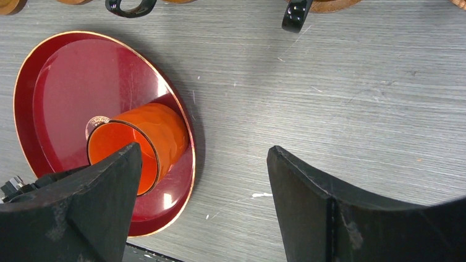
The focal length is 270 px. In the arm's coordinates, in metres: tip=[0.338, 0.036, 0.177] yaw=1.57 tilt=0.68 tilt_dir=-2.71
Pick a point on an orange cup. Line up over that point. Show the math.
Orange cup: pixel (149, 125)
Going straight down, the gripper lands at: (253, 97)
Error right in the picture: about -0.095 m
Error up in the picture: about -0.024 m
Picture right, in the arm's axes = (cos(yaw), sin(yaw)) = (cos(1.57), sin(1.57)) = (0.001, 1.000)
Picture up, in the arm's axes = (-sin(yaw), cos(yaw)) = (-1.000, 0.001)
Move = error right * picture right + error up * picture up = -0.095 * (0.001, 1.000) + (-0.024) * (-1.000, 0.001) = (0.024, -0.095) m
Goal = tip + move = (0.338, 0.036) + (0.024, -0.095) = (0.362, -0.059) m
Distance to move = sqrt(0.024^2 + (-0.095)^2) = 0.098 m
Already lined up (within 0.02 m)? 0.098 >= 0.02, so no
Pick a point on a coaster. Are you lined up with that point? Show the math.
Coaster: pixel (331, 2)
Going straight down, the gripper lands at: (253, 97)
Error right in the picture: about 0.070 m
Error up in the picture: about 0.095 m
Picture right, in the arm's axes = (cos(yaw), sin(yaw)) = (cos(1.57), sin(1.57)) = (0.001, 1.000)
Picture up, in the arm's axes = (-sin(yaw), cos(yaw)) = (-1.000, 0.001)
Move = error right * picture right + error up * picture up = 0.070 * (0.001, 1.000) + 0.095 * (-1.000, 0.001) = (-0.095, 0.070) m
Goal = tip + move = (0.338, 0.036) + (-0.095, 0.070) = (0.243, 0.106) m
Distance to move = sqrt((-0.095)^2 + 0.070^2) = 0.118 m
Lined up (within 0.02 m)? 0.118 >= 0.02, so no
